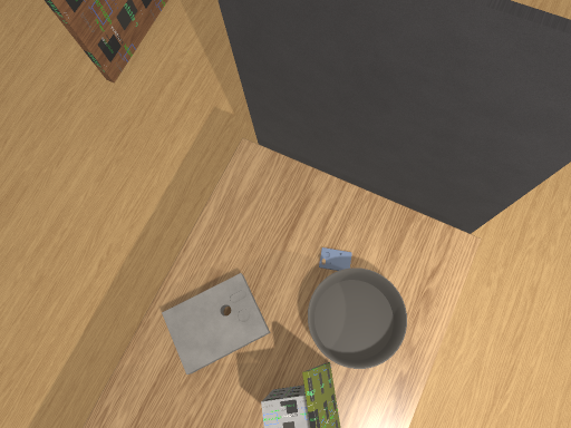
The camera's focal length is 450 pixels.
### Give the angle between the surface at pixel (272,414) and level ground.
around 0°

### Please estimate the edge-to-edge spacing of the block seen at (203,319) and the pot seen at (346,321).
around 9.1 centimeters

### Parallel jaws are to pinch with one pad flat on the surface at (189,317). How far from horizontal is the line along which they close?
around 90°

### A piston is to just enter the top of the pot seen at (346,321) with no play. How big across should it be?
around 20.2 centimeters

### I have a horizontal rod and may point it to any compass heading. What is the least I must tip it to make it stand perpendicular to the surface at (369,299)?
around 90°

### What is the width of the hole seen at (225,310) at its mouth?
around 2.5 centimeters

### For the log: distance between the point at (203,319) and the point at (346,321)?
around 32.2 centimeters

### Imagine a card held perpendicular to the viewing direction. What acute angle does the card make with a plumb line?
around 73°

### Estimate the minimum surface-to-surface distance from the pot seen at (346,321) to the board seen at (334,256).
around 1.5 centimeters

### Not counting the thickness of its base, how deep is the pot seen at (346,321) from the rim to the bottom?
around 8.5 centimeters

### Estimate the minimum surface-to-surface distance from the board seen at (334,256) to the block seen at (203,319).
around 16.8 centimeters

